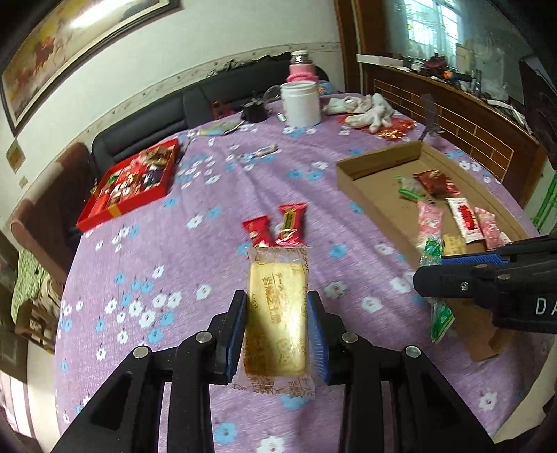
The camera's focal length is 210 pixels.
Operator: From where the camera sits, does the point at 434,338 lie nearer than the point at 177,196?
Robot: Yes.
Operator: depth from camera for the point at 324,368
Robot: 71 mm.
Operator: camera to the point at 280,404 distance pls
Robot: 143 mm.
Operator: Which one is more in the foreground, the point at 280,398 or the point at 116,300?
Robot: The point at 280,398.
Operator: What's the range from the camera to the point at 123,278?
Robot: 260 mm.
